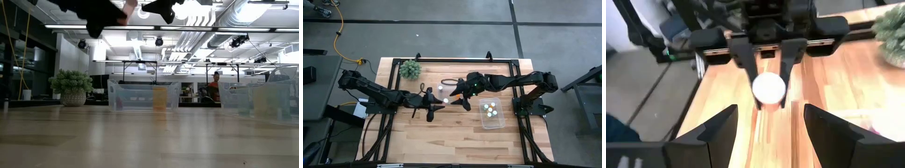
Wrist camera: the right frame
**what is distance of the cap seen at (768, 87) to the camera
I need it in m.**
0.124 m.

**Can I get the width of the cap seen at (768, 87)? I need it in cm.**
It measures about 2.8 cm.

